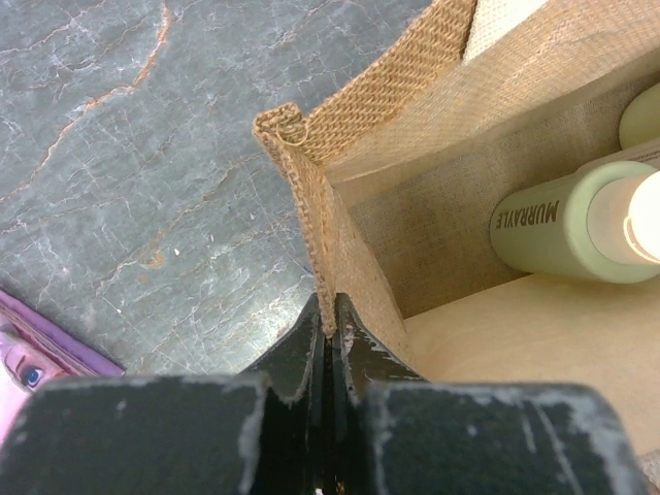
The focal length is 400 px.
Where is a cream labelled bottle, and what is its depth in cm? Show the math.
Pixel: (588, 224)
Edge pixels: (574, 173), (574, 276)
Apparent span = 276 − 173 = 103 px
Real span ≈ 6.1 cm
Depth = focal length × real span / apparent span = 400 × 6.1 / 103 = 23.7 cm
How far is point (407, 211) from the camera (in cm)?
34.2
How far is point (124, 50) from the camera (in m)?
0.348
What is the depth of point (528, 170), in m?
0.340
